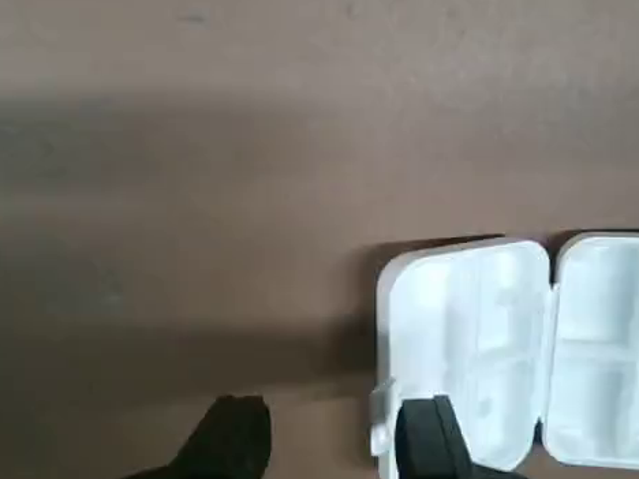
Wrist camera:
Looking through the camera, the point at x=306, y=10 is about 7.6 in away.
The distance of the point at x=119, y=112 from the point at x=306, y=10 is about 3.0 in.
From the viewpoint of this photo, the point at x=298, y=175 is 8.2 in away.
The depth of the point at x=119, y=112 is 7.8 in.
The distance between the lens and the point at x=70, y=468 is 9.2 in.
The point at x=499, y=204 sits 8.5 in from the camera.
From the lens, the point at x=570, y=302 is about 8.6 in away.
From the lens, the point at x=131, y=104 is about 7.8 in away.
